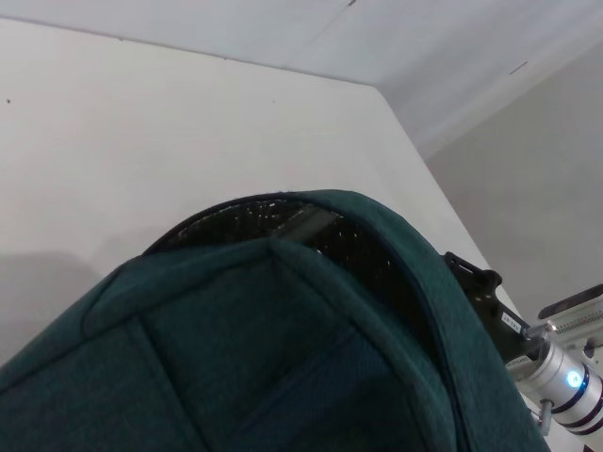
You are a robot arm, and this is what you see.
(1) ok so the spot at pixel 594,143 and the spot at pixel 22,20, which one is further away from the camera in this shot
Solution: The more distant is the spot at pixel 594,143.
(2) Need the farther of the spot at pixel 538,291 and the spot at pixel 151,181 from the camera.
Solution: That's the spot at pixel 538,291.
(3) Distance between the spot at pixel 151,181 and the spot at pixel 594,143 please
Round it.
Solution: I'd say 133 centimeters.
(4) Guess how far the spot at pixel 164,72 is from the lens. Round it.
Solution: Approximately 49 centimeters.
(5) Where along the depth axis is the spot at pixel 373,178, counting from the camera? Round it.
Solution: Maybe 71 centimeters.
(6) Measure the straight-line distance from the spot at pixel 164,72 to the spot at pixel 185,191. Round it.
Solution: Somewhere around 12 centimeters.
